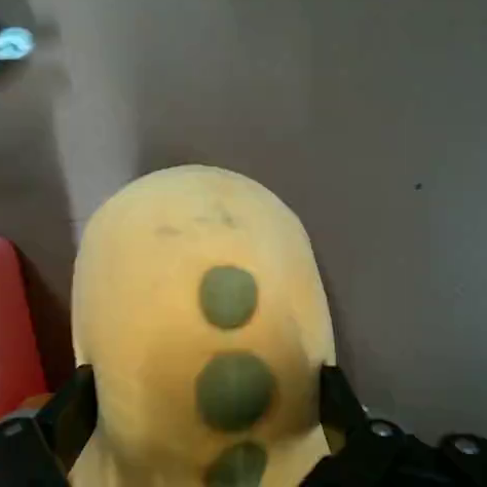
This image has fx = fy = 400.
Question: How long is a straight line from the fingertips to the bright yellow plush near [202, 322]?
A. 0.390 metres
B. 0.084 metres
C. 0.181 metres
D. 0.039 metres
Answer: D

